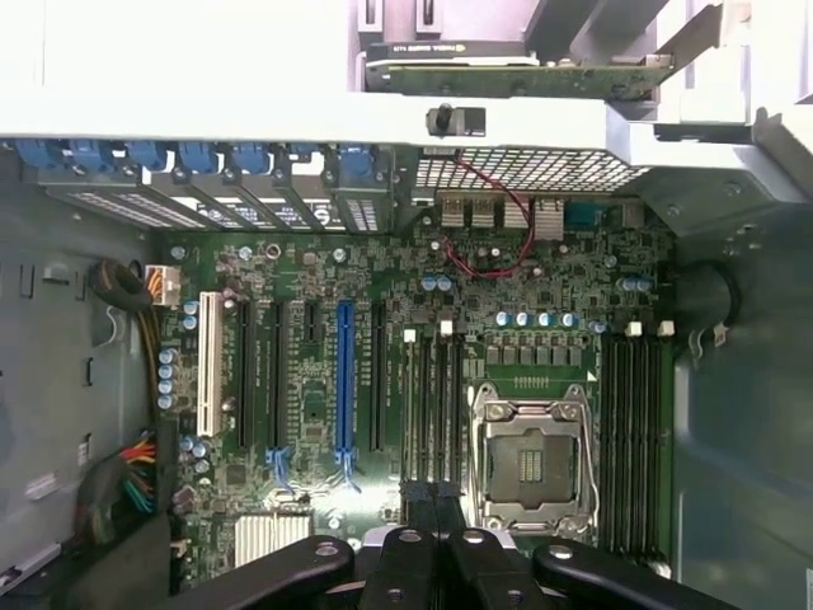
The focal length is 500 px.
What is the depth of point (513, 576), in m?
0.084
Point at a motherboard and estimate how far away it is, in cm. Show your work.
Position in the image: (339, 369)
Edges: (162, 410), (607, 384)
Span in pixels = √((607 - 162)² + (410 - 384)²) = 446 px
Physical span ≈ 28.0 cm
Depth = focal length · physical span / span in pixels = 500 · 28.0 / 446 = 31.4 cm
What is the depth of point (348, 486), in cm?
31.3
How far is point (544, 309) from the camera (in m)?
0.318
